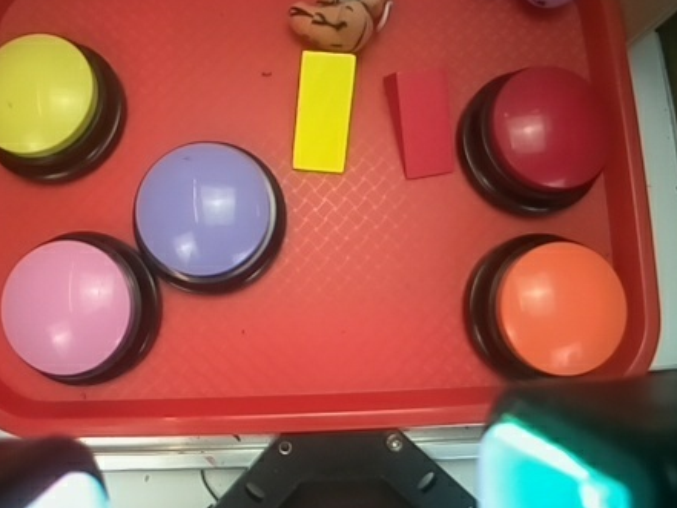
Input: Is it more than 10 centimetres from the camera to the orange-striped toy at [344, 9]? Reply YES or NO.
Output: YES.
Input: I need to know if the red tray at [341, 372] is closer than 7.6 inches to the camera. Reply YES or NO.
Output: NO.
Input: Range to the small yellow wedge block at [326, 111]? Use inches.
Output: I'd say 11.6 inches.
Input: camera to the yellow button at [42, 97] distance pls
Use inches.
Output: Somewhere near 10.6 inches.
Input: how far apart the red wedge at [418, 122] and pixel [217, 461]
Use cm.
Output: 22.8 centimetres or so.
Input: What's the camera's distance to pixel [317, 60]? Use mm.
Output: Depth: 289 millimetres.
